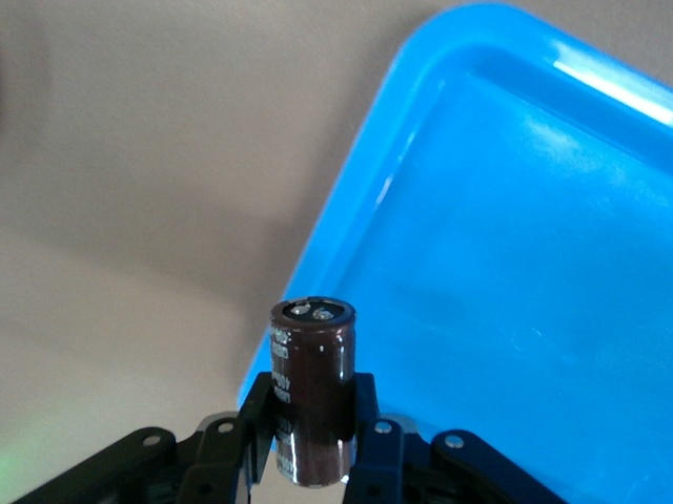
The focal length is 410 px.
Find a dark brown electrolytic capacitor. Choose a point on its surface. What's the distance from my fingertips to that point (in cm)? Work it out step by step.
Where the fingertips would meet: at (314, 410), depth ~ 16.4 cm
Dark brown electrolytic capacitor: at (312, 378), depth ~ 13.3 cm
Forward = object depth - fingertip depth = 13.3 - 16.4 = -3.1 cm
Right of the fingertips ~ 0.1 cm
Down from the fingertips ~ -2.2 cm
Straight-line distance = sqrt(forward**2 + right**2 + down**2) = sqrt((-3.1)**2 + 0.1**2 + (-2.2)**2) = 3.8 cm
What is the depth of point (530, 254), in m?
0.213
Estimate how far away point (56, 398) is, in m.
0.301
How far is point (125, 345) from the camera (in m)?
0.274
